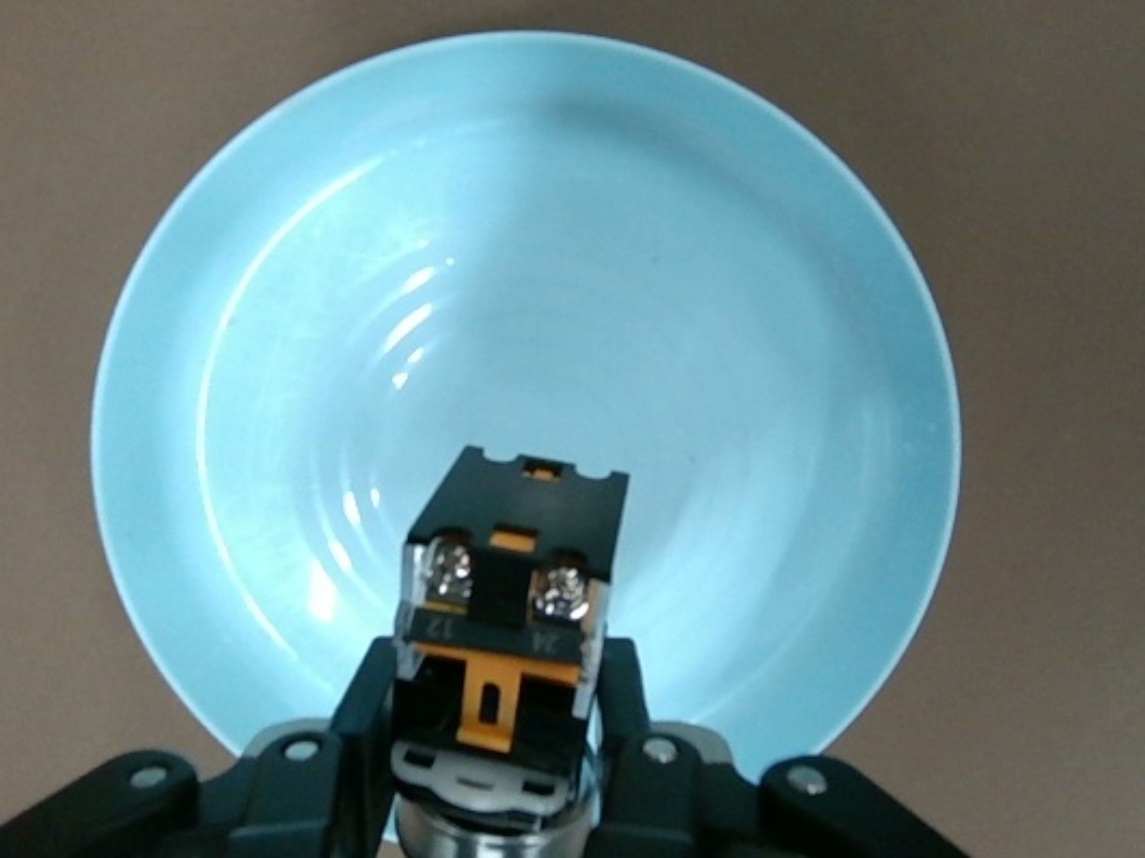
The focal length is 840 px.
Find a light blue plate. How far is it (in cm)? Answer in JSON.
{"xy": [505, 242], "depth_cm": 17.9}
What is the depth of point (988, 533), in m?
0.204
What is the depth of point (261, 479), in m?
0.190
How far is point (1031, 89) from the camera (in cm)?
18.1
